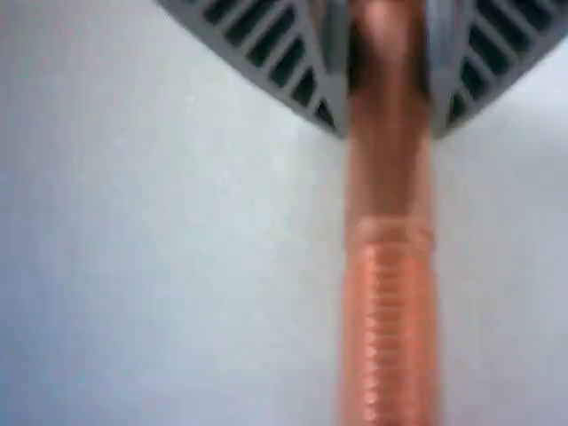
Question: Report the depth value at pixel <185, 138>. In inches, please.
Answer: 4.5 in

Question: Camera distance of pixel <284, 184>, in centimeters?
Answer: 12.1 cm

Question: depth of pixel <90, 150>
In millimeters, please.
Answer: 117 mm

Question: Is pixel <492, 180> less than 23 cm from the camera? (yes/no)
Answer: yes

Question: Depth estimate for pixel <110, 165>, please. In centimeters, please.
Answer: 11.9 cm

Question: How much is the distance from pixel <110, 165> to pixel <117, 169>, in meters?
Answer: 0.002 m

